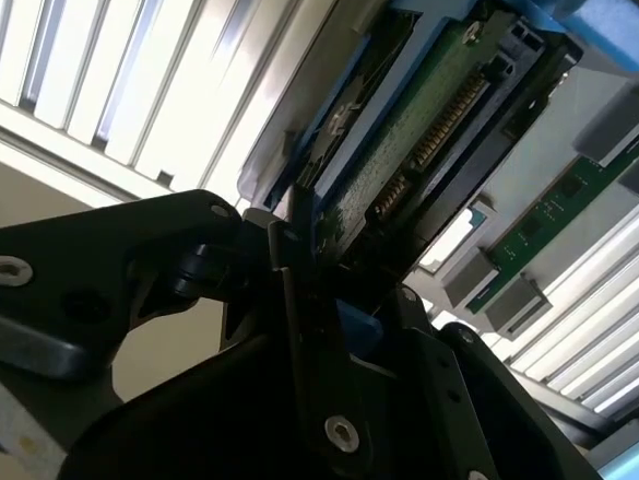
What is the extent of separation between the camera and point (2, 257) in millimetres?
69

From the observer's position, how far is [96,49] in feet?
0.722

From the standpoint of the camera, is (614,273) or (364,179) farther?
(614,273)

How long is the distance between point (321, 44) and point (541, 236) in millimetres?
163

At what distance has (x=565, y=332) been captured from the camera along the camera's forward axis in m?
0.311

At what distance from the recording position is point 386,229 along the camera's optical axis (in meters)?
0.118

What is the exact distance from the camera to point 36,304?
0.064 m

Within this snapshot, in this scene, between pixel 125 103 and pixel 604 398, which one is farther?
pixel 604 398

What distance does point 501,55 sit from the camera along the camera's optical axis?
98mm

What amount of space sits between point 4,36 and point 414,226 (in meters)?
0.235

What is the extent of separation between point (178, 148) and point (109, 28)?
68 mm

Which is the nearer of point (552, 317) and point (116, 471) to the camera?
point (116, 471)

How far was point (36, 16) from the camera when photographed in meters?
0.212

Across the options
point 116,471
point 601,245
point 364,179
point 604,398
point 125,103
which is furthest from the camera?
point 604,398

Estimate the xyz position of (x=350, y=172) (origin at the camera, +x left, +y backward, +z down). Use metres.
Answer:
(-0.010, -0.144, -0.022)

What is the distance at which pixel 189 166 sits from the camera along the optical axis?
254 mm

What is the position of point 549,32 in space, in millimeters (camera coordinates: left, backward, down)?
(-50, -96, -45)

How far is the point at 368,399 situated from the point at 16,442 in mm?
60

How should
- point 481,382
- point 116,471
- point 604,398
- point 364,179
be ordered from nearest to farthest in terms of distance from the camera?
1. point 116,471
2. point 481,382
3. point 364,179
4. point 604,398

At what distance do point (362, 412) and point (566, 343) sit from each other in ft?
0.997

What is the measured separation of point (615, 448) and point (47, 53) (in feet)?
1.530

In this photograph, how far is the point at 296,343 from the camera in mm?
81

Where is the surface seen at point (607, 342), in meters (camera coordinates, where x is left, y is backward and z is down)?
(-0.209, -0.315, 0.074)
